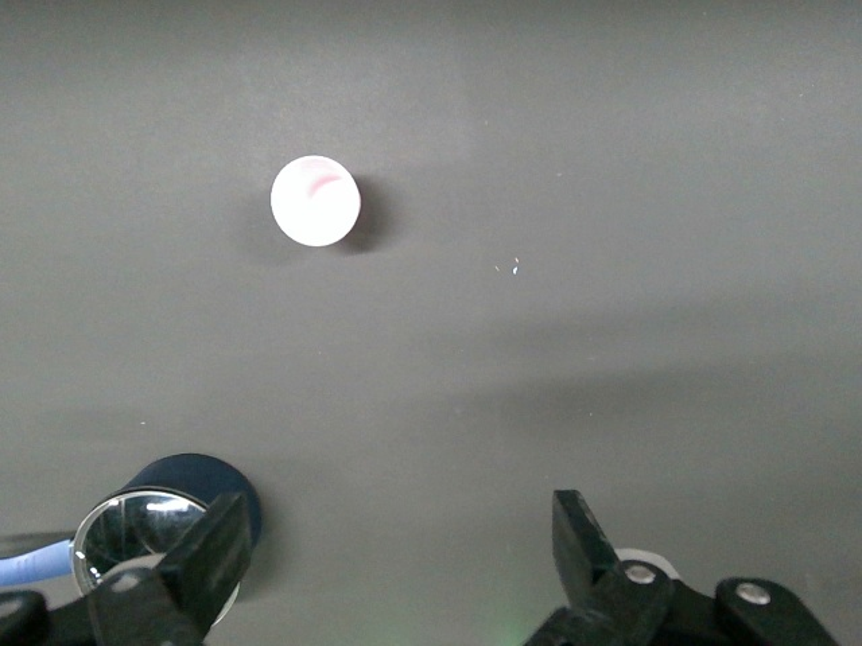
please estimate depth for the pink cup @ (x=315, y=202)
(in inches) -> 18.5 inches.
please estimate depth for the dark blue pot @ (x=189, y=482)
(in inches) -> 21.9 inches.
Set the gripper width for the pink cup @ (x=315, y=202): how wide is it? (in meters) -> 0.078 meters.
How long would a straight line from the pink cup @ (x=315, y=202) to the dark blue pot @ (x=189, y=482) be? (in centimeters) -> 33.2 centimeters.
